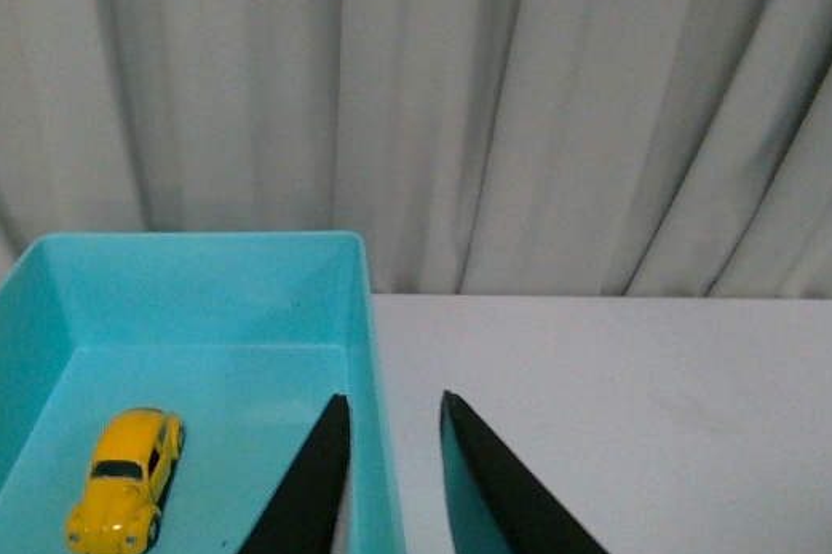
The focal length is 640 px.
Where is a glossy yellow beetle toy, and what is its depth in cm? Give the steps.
Pixel: (128, 482)
Edge pixels: (90, 475), (163, 494)
Span in pixels = sqrt((163 - 90)^2 + (494 - 475)^2) = 75 px
Physical span ≈ 4.3 cm
Distance from the camera = focal length * physical span / span in pixels = 640 * 4.3 / 75 = 36.7 cm
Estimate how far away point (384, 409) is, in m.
0.304
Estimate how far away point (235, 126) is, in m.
0.497
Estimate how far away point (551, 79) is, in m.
0.469
